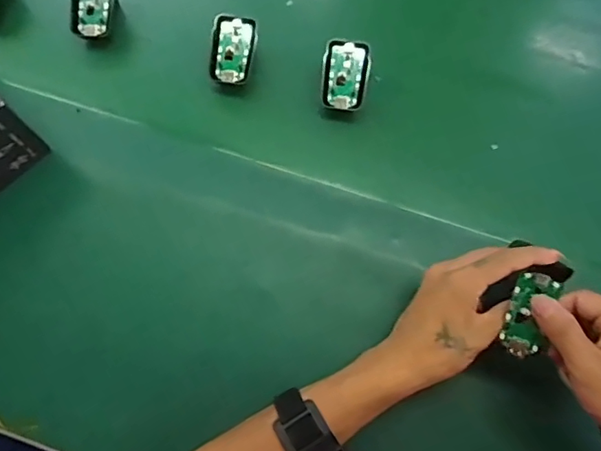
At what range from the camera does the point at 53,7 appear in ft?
1.988

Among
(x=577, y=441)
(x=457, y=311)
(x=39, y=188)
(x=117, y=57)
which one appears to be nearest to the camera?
(x=457, y=311)

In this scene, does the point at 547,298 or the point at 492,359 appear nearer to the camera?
the point at 547,298

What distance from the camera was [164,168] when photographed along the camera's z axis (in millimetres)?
522

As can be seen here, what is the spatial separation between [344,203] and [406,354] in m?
0.153

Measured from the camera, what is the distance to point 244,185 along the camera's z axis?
50.7 cm

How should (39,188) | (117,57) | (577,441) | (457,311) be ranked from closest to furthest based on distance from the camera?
(457,311) < (577,441) < (39,188) < (117,57)

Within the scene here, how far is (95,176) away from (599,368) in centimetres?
46.6

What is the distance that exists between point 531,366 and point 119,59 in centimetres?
51.1

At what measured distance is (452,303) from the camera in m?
0.392

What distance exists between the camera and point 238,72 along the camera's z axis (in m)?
0.533

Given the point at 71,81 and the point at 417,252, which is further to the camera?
the point at 71,81

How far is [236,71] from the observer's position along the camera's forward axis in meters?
0.535

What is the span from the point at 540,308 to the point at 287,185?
24.0 cm

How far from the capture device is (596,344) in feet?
1.253

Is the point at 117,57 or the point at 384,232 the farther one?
the point at 117,57

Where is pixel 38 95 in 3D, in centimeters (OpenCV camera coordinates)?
(-26.3, -13.1, 52.7)

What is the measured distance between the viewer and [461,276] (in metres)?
0.393

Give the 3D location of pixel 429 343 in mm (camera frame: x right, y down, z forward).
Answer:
(98, 89, 398)

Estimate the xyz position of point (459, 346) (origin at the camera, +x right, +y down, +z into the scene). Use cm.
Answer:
(12.1, 9.2, 39.9)

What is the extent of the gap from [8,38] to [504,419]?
0.644 m

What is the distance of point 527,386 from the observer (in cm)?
43.8

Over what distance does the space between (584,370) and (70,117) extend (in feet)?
1.648
